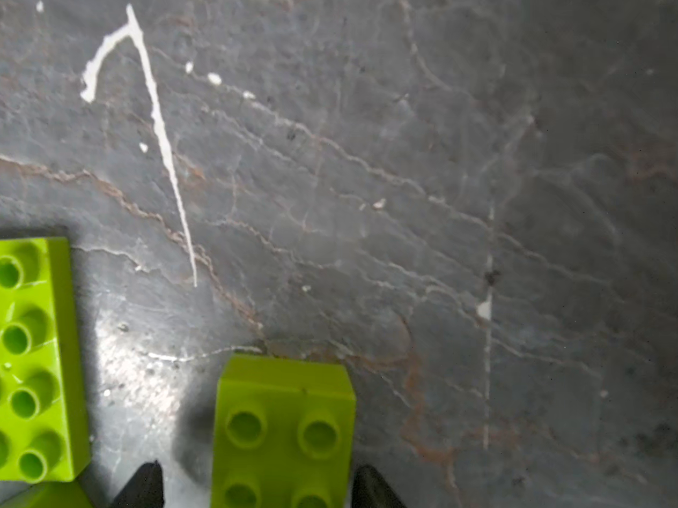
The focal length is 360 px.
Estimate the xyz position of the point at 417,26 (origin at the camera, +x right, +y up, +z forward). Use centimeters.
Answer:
(1.7, 5.1, 9.7)

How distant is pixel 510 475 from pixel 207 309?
93mm

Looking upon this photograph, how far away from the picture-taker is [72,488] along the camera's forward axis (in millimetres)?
88

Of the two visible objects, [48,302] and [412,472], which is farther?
[412,472]

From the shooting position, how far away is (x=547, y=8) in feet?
0.329

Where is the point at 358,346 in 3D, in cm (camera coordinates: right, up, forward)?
(0.4, -2.4, 10.0)

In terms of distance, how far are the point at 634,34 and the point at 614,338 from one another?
68mm

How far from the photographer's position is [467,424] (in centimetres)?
10.5

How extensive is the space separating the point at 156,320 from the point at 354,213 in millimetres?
61

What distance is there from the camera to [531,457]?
10.7cm

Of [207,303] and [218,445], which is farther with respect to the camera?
[207,303]

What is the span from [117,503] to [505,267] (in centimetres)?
10.5

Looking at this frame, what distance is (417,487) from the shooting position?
104mm

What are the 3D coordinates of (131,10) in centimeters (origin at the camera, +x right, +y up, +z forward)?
(-5.4, 5.9, 8.7)

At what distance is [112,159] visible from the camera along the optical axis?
89 mm

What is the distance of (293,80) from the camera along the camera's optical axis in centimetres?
9.4

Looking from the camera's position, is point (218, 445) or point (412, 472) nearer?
point (218, 445)

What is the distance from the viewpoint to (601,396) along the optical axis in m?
0.108

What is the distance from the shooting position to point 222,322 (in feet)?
0.311

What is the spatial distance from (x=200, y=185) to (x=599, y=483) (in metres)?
0.129

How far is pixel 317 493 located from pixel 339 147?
0.076 metres
